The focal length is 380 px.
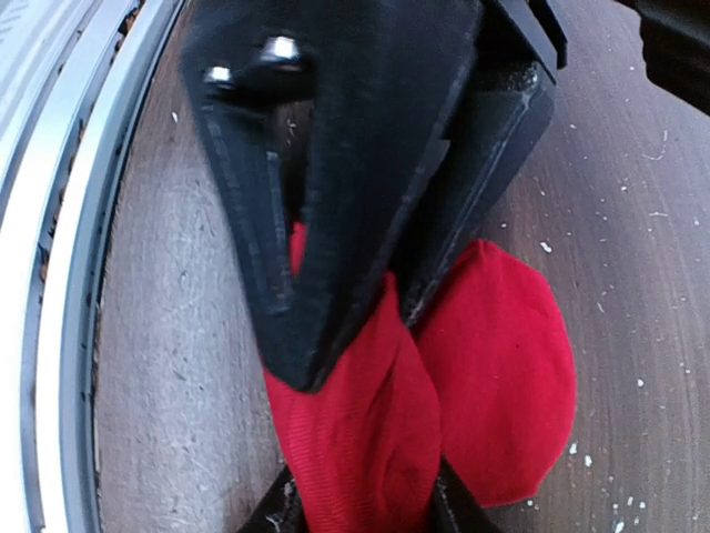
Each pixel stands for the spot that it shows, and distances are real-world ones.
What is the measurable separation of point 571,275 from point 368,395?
103 millimetres

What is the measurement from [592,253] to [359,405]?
4.80 inches

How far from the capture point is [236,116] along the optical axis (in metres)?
0.07

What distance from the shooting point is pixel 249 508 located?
0.09m

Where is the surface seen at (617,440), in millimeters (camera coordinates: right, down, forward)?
(100, 69, 113)

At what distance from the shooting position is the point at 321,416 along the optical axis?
0.07 metres

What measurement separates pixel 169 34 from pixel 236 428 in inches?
6.64

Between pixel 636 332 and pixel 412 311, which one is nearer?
pixel 412 311

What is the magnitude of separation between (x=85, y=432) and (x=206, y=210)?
0.08m

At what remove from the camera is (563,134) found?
0.15 m

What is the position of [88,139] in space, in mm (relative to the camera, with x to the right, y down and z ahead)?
(-106, -48, 116)

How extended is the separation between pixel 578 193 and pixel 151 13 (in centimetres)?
22.3

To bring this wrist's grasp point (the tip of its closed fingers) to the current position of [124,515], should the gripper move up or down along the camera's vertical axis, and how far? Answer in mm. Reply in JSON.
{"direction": "down", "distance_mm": 21}

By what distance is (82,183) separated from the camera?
0.11m

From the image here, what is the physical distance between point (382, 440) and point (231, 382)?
0.171 feet

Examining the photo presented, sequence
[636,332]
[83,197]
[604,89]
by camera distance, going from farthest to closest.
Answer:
[604,89]
[636,332]
[83,197]

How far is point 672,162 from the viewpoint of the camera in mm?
173

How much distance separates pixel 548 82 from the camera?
0.224ft

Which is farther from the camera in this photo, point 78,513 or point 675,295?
point 675,295

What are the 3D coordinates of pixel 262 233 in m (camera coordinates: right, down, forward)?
(-0.019, -0.006, 0.073)

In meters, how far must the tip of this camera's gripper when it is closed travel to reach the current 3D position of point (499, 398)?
0.04

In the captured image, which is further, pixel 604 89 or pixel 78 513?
pixel 604 89

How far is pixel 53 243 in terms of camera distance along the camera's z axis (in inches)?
3.99

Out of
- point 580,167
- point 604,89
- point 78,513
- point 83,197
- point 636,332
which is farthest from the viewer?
point 604,89

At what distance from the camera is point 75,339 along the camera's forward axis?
0.312 feet

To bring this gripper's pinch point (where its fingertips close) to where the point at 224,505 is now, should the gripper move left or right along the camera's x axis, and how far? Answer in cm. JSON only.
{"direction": "left", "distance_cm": 4.0}

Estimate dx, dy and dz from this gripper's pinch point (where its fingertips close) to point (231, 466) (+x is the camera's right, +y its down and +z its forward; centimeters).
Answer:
(-3.8, 0.3, 0.0)
